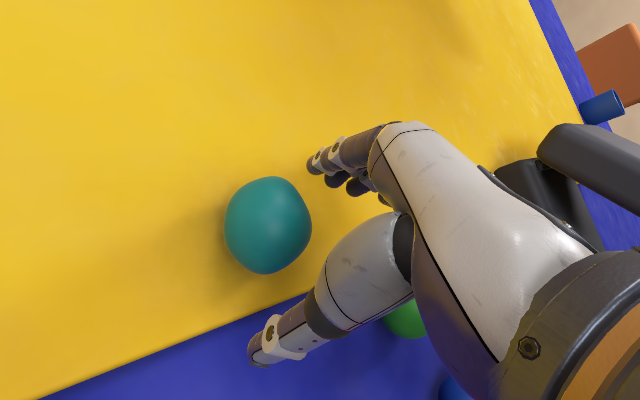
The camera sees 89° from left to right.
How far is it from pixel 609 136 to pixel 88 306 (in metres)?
0.62

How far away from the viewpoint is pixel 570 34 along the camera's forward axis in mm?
3956

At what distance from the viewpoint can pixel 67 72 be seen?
195 millimetres

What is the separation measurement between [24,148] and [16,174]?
1.5cm

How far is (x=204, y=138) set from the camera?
23.5cm

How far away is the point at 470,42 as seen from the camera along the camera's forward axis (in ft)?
2.05

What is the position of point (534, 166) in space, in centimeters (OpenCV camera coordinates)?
(31.3, -4.9, 47.4)

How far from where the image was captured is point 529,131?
67.3cm

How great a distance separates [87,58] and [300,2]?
8.98 inches

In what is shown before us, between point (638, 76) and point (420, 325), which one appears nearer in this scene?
point (420, 325)

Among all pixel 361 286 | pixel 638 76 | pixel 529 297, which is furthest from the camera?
pixel 638 76

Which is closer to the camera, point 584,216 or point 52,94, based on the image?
point 52,94

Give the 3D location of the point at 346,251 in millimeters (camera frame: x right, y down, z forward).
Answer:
(9, 17, 106)

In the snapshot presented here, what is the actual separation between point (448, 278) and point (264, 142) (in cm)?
21.3

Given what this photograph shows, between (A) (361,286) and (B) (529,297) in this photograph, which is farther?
(A) (361,286)

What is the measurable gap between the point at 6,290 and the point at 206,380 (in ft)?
0.37

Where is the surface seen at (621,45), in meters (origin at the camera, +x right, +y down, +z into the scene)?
(1.711, -0.877, 1.845)

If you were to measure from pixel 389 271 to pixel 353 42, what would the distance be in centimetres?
35.8

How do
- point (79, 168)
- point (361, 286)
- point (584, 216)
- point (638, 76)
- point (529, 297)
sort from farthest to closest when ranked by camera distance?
point (638, 76)
point (584, 216)
point (79, 168)
point (361, 286)
point (529, 297)

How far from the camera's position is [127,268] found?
0.18 meters

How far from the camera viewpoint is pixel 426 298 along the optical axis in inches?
3.26

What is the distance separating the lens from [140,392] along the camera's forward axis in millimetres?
176

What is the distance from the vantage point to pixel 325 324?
0.12m
